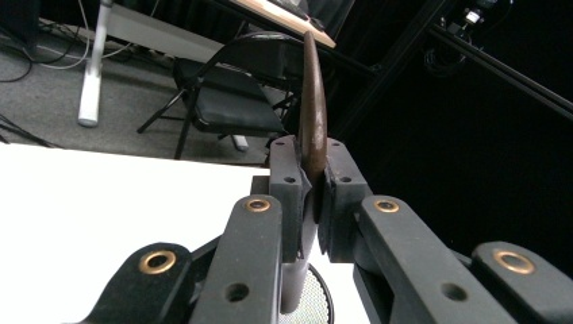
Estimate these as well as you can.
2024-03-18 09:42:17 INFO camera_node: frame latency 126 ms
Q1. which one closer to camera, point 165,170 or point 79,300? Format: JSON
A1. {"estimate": "point 79,300"}

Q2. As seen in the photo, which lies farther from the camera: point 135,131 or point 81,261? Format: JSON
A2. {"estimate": "point 135,131"}

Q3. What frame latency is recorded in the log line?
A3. The recorded frame latency is 126 ms.

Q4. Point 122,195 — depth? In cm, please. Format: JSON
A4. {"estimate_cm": 35.9}

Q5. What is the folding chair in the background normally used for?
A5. Sitting on

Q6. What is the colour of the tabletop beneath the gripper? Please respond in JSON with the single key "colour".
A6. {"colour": "white"}

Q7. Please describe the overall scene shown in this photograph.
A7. A dark gripper holds a long, slender object upright above a bright white surface, with a round mesh-like item partly visible beneath it. In the background there are a folding chair, a carpeted floor with cables, and a dark area to the right.

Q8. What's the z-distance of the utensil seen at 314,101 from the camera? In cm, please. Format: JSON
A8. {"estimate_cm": 9.2}

